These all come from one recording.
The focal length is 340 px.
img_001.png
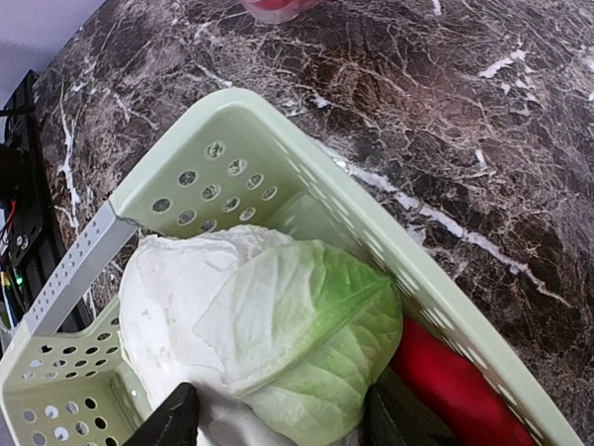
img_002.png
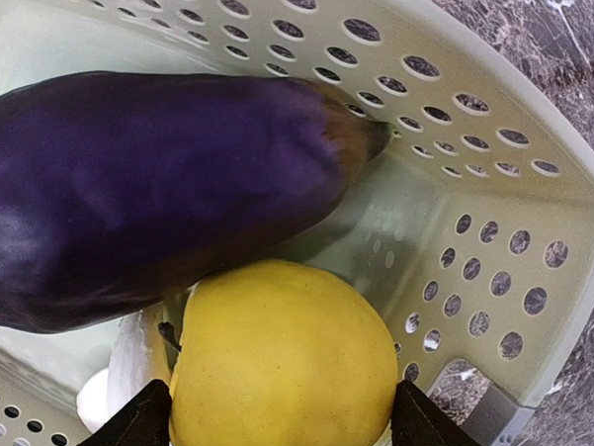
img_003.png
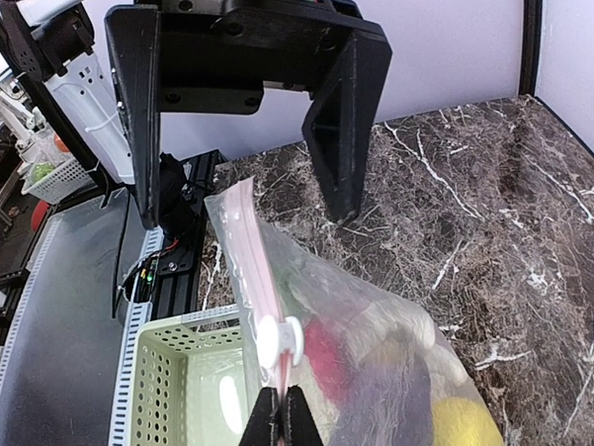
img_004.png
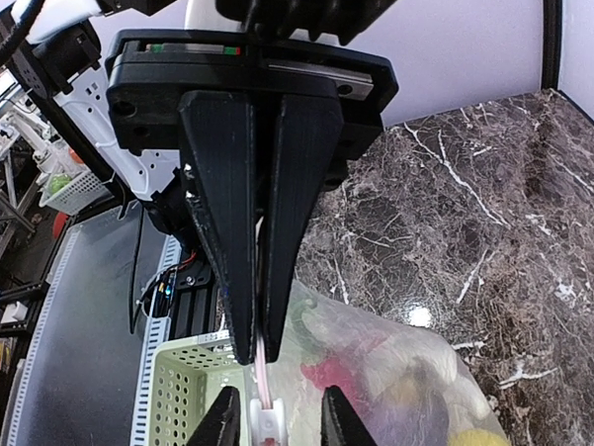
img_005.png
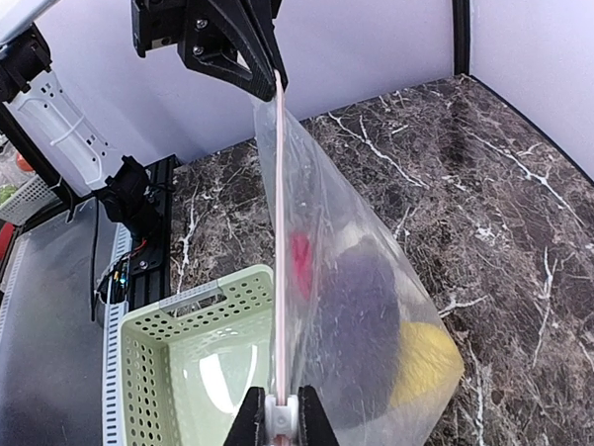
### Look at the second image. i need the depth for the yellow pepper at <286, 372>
The depth is 74 mm.

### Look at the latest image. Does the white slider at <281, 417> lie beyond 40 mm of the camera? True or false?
True.

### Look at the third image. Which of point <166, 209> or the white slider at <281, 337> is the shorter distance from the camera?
The white slider at <281, 337> is nearer the lens.

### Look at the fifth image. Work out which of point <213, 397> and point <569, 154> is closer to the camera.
Point <213, 397> is closer.

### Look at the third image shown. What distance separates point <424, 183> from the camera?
It's about 501 mm away.

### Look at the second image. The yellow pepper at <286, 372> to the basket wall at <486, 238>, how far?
approx 80 mm

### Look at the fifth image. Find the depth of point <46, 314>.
Around 513 mm.

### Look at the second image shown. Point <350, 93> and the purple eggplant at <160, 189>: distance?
~63 mm

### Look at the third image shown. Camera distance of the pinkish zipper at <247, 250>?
Roughly 115 mm from the viewpoint.

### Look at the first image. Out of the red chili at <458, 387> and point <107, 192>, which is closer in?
The red chili at <458, 387> sits closer.

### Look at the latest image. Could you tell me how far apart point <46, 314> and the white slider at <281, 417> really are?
They're about 656 mm apart.

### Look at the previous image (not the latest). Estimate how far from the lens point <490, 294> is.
Point <490, 294> sits about 350 mm away.

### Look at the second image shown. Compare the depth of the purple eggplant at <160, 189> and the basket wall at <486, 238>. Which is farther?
It would be the basket wall.

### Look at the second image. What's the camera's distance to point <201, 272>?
About 88 mm from the camera.

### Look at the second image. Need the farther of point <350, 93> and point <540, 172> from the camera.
The more distant is point <350, 93>.

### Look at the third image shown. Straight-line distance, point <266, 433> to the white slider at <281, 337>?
roughly 30 mm

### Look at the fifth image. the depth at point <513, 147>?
503 mm.

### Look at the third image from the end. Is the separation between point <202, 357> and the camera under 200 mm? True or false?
False.

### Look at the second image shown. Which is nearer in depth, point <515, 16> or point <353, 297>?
That's point <353, 297>.

